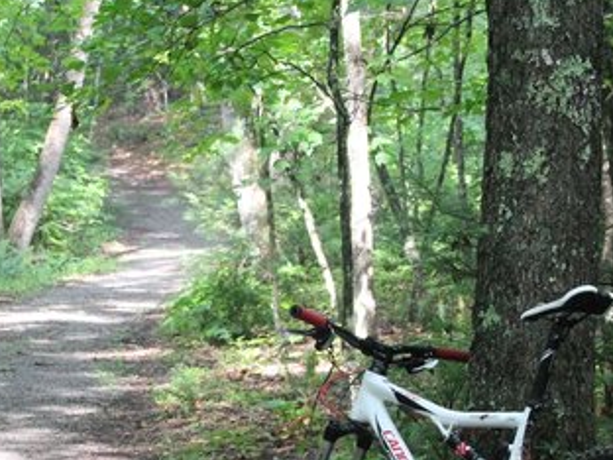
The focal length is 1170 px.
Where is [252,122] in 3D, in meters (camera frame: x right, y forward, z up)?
(-0.57, 12.14, 1.10)

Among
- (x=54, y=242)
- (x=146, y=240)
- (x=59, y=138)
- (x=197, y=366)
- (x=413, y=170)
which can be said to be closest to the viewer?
(x=197, y=366)

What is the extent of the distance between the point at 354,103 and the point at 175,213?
100 ft

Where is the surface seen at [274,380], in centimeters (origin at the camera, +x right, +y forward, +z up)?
(-32, 1153, -149)

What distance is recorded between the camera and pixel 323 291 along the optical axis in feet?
47.5

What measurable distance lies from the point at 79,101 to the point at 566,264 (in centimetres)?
334

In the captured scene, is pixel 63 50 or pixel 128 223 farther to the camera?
pixel 128 223

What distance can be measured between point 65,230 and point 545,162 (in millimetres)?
26178

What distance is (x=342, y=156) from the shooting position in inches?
395

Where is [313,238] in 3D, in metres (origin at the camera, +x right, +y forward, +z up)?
(0.06, 12.27, -0.10)

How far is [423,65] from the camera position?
9370 mm

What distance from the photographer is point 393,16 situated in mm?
9771

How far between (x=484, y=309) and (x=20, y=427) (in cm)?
670

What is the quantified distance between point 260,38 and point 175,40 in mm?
704

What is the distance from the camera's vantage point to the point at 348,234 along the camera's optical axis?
10304 mm

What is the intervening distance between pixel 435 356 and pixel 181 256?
2522cm

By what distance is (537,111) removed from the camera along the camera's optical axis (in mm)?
4171

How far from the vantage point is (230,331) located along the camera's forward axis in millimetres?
14487

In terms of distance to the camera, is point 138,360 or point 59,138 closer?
point 138,360

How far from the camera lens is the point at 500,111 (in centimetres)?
426

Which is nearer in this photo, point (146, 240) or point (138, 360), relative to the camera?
point (138, 360)

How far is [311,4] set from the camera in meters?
7.24

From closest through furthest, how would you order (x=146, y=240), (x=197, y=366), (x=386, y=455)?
(x=386, y=455) → (x=197, y=366) → (x=146, y=240)
